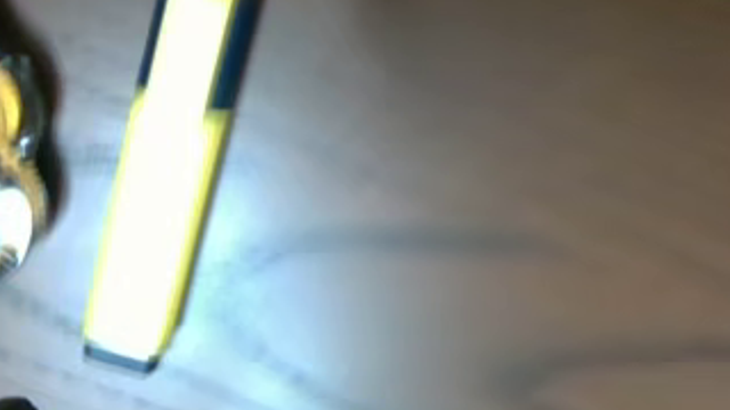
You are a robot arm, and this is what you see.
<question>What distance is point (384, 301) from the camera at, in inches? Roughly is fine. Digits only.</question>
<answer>9</answer>
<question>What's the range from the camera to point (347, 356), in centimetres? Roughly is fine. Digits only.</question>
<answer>23</answer>
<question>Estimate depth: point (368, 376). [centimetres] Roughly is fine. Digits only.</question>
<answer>23</answer>
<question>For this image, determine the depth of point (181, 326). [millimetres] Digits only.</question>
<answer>224</answer>
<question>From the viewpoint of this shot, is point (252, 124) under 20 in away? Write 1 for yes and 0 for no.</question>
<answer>1</answer>
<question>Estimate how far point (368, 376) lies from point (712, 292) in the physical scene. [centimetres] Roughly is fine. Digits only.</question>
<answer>11</answer>
